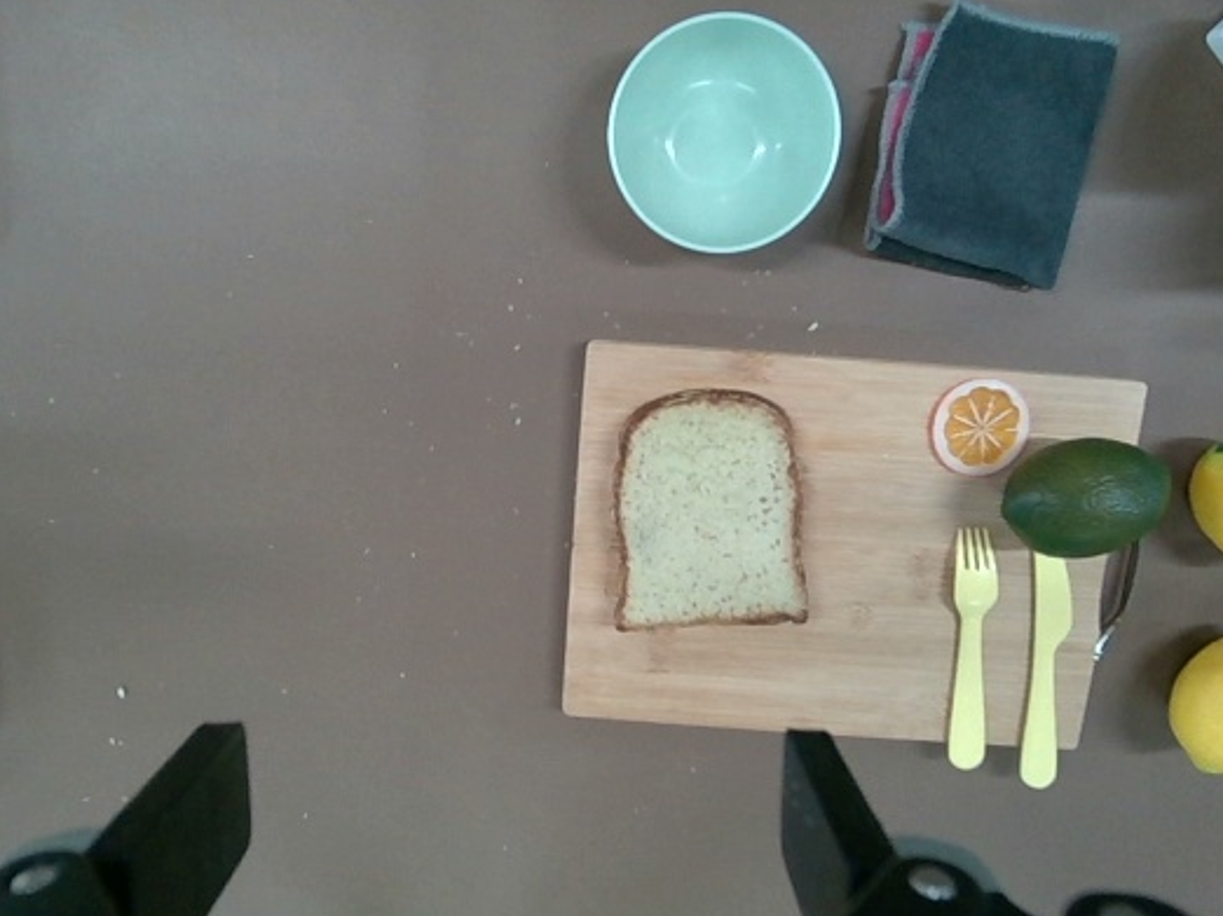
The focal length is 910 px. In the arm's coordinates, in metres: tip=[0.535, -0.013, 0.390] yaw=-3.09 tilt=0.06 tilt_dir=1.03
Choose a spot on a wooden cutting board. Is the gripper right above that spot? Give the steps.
Wooden cutting board: pixel (868, 668)
Spot straight below the gripper: (582, 414)
Gap right in the image ≈ 0.176 m
Gap up in the image ≈ -0.162 m
Image right, in the arm's axes = (cos(yaw), sin(yaw)) = (cos(-3.09), sin(-3.09)) = (-0.999, -0.052)
Image up, in the arm's axes = (-sin(yaw), cos(yaw)) = (0.052, -0.999)
Move = gap right × image right + gap up × image up = 0.176 × (-0.999, -0.052) + (-0.162) × (0.052, -0.999) = (-0.184, 0.153) m
New position = tip + move = (0.535, -0.013) + (-0.184, 0.153) = (0.351, 0.140) m
Distance to move = √((-0.184)² + 0.153²) = 0.239 m
Lined up (within 0.02 m)? 0.239 ≥ 0.02, so no
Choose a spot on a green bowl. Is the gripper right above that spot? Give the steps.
Green bowl: pixel (727, 106)
Spot straight below the gripper: (582, 414)
Gap right in the image ≈ 0.083 m
Gap up in the image ≈ 0.172 m
Image right, in the arm's axes = (cos(yaw), sin(yaw)) = (cos(-3.09), sin(-3.09)) = (-0.999, -0.052)
Image up, in the arm's axes = (-sin(yaw), cos(yaw)) = (0.052, -0.999)
Move = gap right × image right + gap up × image up = 0.083 × (-0.999, -0.052) + 0.172 × (0.052, -0.999) = (-0.074, -0.176) m
New position = tip + move = (0.535, -0.013) + (-0.074, -0.176) = (0.461, -0.189) m
Distance to move = √((-0.074)² + (-0.176)²) = 0.191 m
Lined up (within 0.02 m)? 0.191 ≥ 0.02, so no
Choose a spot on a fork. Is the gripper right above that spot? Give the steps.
Fork: pixel (978, 582)
Spot straight below the gripper: (582, 414)
Gap right in the image ≈ 0.234 m
Gap up in the image ≈ -0.101 m
Image right, in the arm's axes = (cos(yaw), sin(yaw)) = (cos(-3.09), sin(-3.09)) = (-0.999, -0.052)
Image up, in the arm's axes = (-sin(yaw), cos(yaw)) = (0.052, -0.999)
Move = gap right × image right + gap up × image up = 0.234 × (-0.999, -0.052) + (-0.101) × (0.052, -0.999) = (-0.239, 0.089) m
New position = tip + move = (0.535, -0.013) + (-0.239, 0.089) = (0.296, 0.076) m
Distance to move = √((-0.239)² + 0.089²) = 0.255 m
Lined up (within 0.02 m)? 0.255 ≥ 0.02, so no
